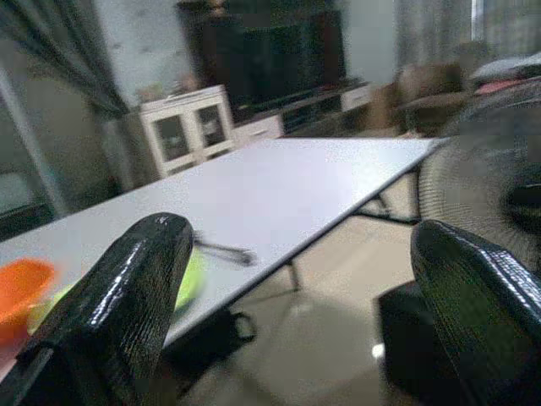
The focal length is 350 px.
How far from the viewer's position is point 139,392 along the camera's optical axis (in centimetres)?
7.1

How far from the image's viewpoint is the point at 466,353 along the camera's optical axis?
75 mm

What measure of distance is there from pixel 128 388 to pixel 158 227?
3.6 cm

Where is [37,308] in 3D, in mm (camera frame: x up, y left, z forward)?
(-126, 283, 413)

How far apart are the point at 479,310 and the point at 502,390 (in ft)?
0.047

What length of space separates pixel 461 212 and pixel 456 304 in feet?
2.382

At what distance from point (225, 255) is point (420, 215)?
559 mm

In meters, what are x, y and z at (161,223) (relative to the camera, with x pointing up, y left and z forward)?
(-0.005, 0.029, 0.088)

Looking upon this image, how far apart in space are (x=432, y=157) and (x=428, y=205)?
12.2cm

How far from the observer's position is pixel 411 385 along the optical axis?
34.82 inches

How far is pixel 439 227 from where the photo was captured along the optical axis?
0.294 feet

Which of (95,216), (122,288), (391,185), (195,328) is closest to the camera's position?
(122,288)

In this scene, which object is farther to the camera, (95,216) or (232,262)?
(95,216)

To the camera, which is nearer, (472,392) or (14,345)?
(472,392)

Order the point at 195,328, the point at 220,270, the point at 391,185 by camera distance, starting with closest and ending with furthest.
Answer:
the point at 195,328
the point at 220,270
the point at 391,185

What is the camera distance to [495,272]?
6.9 centimetres

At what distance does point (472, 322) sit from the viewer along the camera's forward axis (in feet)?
0.238

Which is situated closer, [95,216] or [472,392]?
[472,392]

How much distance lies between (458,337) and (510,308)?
0.019 metres

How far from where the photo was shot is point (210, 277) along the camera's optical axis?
0.460 m

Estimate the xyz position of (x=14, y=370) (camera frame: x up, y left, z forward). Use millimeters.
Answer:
(-26, 40, 54)

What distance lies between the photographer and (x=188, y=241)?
3.89 inches

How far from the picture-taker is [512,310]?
62 millimetres
